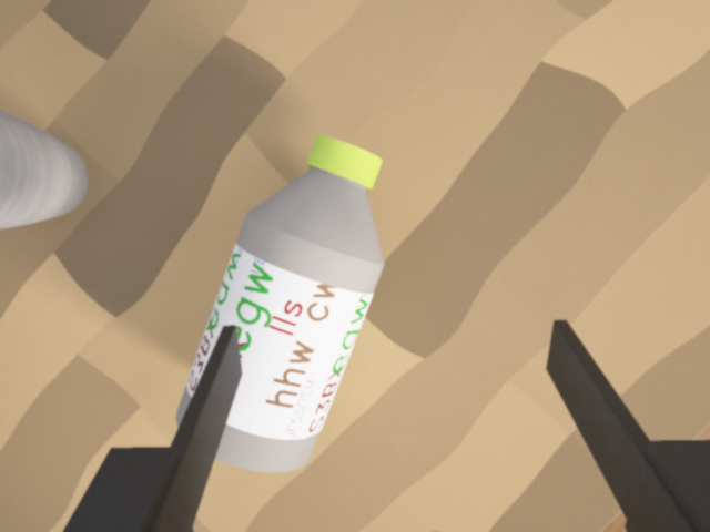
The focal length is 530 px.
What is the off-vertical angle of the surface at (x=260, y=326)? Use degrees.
82 degrees
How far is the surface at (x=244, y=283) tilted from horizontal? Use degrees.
32 degrees
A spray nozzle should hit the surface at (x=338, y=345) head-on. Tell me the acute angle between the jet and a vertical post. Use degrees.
57 degrees
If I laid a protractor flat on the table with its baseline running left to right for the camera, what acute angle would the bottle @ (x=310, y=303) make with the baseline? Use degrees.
69 degrees
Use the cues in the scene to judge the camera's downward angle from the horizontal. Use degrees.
83 degrees
